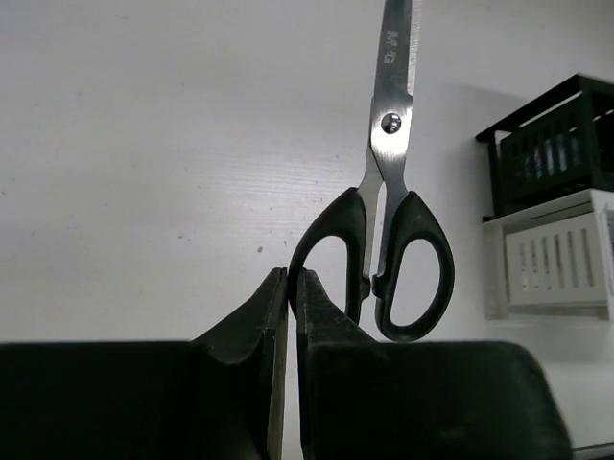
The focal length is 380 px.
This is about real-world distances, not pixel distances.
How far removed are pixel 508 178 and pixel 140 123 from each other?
380 mm

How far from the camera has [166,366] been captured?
3.3 cm

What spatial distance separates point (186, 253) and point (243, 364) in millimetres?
291

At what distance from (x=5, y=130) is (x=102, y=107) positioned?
0.244 feet

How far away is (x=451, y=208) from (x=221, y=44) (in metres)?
0.298

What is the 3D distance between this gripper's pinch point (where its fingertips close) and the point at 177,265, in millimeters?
202

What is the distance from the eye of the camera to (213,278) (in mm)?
327

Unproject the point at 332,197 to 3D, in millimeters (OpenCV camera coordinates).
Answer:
(23, -38, 377)

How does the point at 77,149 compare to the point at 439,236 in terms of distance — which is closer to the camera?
the point at 439,236

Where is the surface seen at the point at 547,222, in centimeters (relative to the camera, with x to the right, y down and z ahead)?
(22.6, -1.2, 35.3)

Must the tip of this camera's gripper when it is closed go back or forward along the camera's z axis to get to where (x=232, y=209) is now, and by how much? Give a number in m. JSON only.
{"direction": "forward", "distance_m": 0.195}

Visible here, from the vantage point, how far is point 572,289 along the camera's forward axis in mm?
317

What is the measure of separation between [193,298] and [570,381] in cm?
42.5

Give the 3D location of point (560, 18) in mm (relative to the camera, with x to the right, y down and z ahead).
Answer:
(367, -317, 543)

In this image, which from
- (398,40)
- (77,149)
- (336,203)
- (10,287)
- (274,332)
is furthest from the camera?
(77,149)

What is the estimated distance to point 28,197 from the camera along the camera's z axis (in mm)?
296

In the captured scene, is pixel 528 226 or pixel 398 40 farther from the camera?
pixel 528 226

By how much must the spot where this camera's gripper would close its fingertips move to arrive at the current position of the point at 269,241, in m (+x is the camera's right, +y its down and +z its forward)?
(-0.032, -0.010, 0.199)

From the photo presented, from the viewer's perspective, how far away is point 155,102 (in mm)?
342

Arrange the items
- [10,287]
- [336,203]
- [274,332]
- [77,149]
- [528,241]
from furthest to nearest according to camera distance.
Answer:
[528,241] → [77,149] → [10,287] → [336,203] → [274,332]

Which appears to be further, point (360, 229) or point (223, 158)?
point (223, 158)

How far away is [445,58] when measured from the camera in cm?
45.9

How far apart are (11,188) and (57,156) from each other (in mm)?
41

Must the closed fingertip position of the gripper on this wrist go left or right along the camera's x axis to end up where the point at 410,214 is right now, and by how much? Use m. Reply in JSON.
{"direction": "right", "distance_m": 0.043}

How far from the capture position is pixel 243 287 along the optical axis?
1.095 ft

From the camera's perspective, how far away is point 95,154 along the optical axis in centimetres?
31.7

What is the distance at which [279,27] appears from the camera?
0.397 meters
